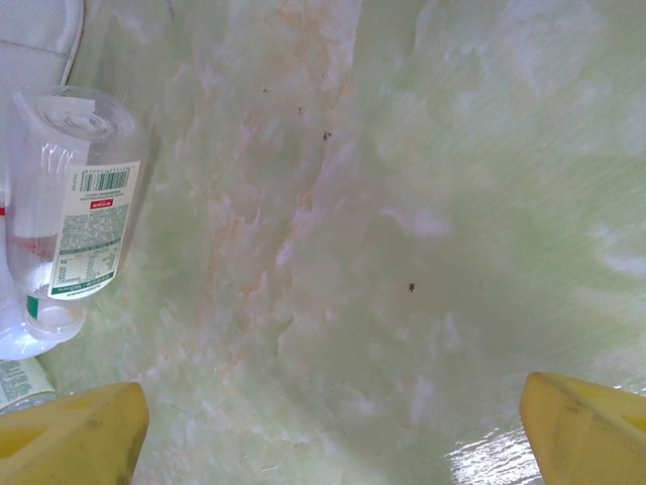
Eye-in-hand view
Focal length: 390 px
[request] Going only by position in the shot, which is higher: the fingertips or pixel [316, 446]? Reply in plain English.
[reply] The fingertips are higher in the shot.
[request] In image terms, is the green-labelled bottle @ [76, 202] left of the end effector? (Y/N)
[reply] Y
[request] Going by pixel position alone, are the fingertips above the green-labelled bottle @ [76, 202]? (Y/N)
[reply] N.
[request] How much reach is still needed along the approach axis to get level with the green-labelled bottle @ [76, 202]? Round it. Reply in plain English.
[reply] For the fingertips to be even with the green-labelled bottle @ [76, 202], the arm must advance 13 centimetres.
